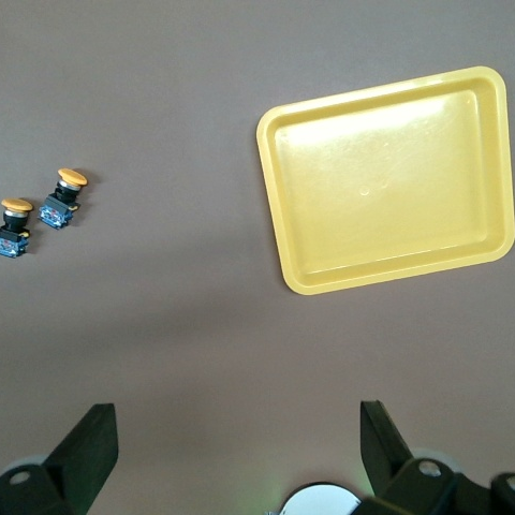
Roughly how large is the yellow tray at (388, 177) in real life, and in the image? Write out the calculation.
True size ≈ 33.4 cm
Edges: (269, 204), (510, 159)
Size in pixels = sqrt((510 - 269)^2 + (204 - 159)^2) = 245 px
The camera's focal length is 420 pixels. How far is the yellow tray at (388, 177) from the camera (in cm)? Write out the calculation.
Distance = focal length * true size / size in pixels = 420 * 33.4 / 245 = 57.3 cm
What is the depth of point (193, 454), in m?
0.691
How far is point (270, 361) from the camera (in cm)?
65.3
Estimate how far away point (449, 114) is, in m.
0.571
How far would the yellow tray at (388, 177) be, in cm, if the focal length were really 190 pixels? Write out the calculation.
Distance = focal length * true size / size in pixels = 190 * 33.4 / 245 = 25.9 cm
